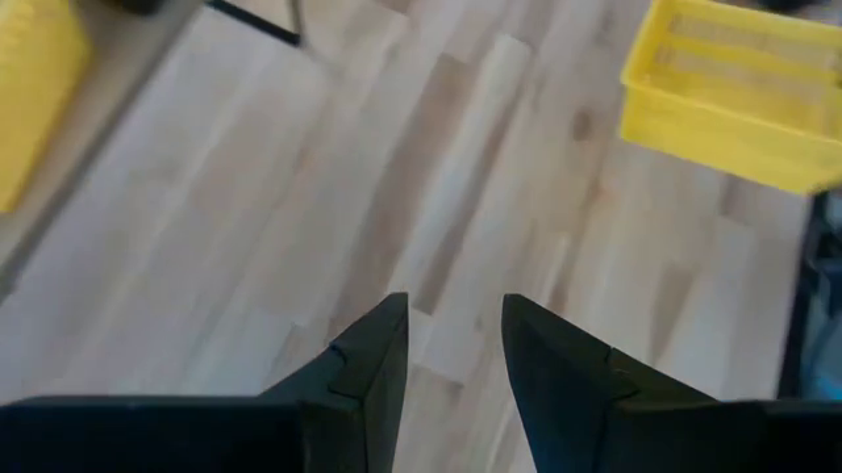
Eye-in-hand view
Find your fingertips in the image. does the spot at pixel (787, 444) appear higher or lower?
lower
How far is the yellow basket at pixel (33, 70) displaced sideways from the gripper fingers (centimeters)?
left: 17.5
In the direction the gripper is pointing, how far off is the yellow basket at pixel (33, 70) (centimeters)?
9.4
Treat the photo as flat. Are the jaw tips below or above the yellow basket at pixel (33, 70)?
below
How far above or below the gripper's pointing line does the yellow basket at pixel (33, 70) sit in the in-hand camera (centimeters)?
up: 6.2
